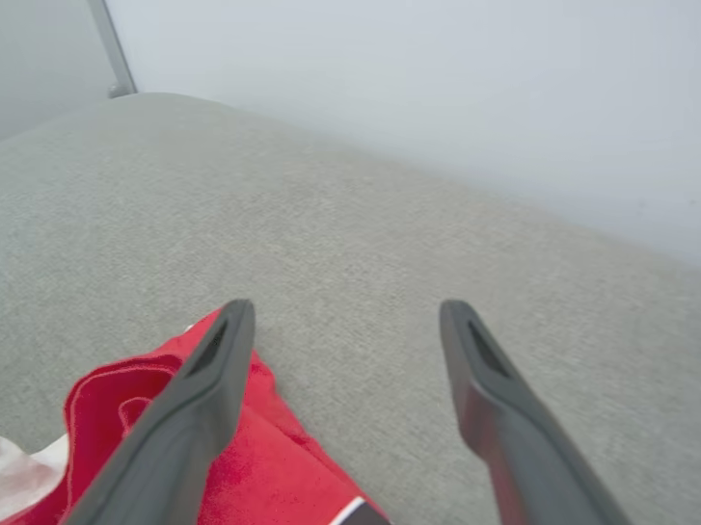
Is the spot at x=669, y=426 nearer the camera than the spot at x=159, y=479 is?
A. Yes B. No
B. No

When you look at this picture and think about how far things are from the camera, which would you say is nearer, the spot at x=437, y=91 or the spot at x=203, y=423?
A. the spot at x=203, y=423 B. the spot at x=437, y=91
A. the spot at x=203, y=423

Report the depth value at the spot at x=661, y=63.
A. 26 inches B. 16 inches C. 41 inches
B. 16 inches

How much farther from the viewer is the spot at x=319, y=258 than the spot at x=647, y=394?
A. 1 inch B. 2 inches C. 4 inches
C. 4 inches

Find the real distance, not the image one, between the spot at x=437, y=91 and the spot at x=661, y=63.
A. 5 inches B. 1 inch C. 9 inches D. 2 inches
C. 9 inches

